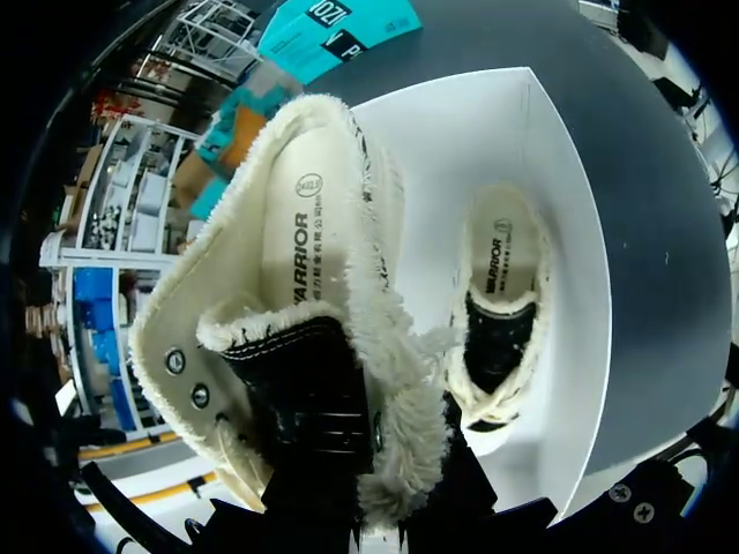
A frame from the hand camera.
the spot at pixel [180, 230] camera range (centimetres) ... 142.7
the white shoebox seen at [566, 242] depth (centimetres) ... 19.4
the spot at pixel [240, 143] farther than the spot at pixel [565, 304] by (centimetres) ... 94.0
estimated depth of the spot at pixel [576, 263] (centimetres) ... 18.8
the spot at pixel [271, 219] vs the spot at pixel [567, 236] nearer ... spot at pixel [271, 219]
